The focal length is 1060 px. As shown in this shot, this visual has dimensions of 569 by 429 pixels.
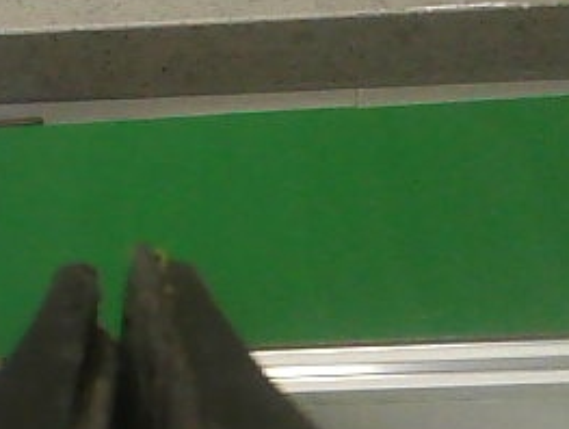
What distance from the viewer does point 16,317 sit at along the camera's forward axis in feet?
1.252

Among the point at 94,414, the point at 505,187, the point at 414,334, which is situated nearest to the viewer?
the point at 94,414

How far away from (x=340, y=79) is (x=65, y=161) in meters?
0.156

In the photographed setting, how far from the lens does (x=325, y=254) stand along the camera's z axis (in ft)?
1.351

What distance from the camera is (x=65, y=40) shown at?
0.512 metres

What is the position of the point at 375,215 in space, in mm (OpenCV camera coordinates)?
(35, 0, 431)

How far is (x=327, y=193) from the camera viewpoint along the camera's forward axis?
1.448 ft

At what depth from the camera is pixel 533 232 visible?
0.425 meters

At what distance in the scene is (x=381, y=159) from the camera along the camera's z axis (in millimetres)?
460

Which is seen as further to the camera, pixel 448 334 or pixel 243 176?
pixel 243 176

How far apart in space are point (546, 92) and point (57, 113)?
0.246 m

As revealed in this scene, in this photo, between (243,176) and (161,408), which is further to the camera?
(243,176)

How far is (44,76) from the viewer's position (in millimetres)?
523

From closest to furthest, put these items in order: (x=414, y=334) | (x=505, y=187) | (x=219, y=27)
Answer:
1. (x=414, y=334)
2. (x=505, y=187)
3. (x=219, y=27)

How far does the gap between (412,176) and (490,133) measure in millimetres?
48

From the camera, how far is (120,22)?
0.514 metres

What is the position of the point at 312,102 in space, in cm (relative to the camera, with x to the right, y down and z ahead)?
(1.5, -5.7, 54.5)

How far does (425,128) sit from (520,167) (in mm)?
45

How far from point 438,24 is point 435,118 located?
2.63 inches

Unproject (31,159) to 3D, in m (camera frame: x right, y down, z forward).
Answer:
(-0.111, -0.024, 0.460)

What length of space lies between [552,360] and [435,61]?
0.650 ft

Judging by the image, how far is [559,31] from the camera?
0.537 metres

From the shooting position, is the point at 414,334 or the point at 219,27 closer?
the point at 414,334
